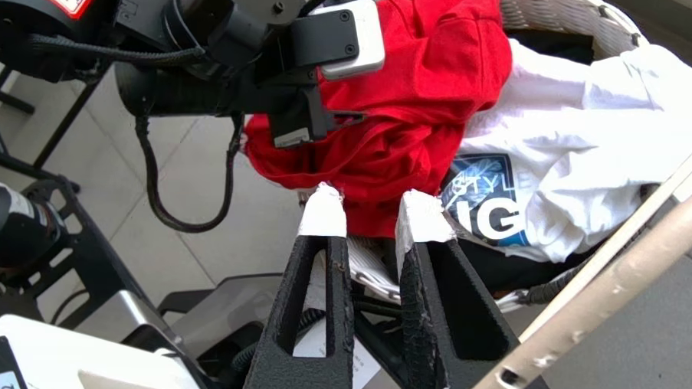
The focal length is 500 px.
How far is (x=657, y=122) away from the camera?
400mm

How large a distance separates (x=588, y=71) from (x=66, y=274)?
2.310ft

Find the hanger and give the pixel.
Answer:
(680,223)

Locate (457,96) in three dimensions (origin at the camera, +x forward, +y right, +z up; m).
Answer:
(0.447, 0.097, 0.086)

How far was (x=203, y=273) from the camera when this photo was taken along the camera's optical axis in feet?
3.535

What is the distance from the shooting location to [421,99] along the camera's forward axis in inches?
17.70

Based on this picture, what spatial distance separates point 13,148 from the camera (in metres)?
1.517

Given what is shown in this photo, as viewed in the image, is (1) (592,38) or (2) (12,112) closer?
(1) (592,38)

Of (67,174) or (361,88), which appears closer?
(361,88)

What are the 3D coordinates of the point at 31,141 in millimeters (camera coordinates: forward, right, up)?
(1483, -950, 161)

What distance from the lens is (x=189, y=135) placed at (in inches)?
46.19

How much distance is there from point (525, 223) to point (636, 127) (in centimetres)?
11.5

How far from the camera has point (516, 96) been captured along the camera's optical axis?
49.2cm

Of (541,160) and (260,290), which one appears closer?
(541,160)

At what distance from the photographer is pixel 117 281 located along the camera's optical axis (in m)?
0.668

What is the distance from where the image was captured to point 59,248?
70.5 cm

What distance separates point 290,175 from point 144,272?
0.819 meters

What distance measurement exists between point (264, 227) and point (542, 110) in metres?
0.667
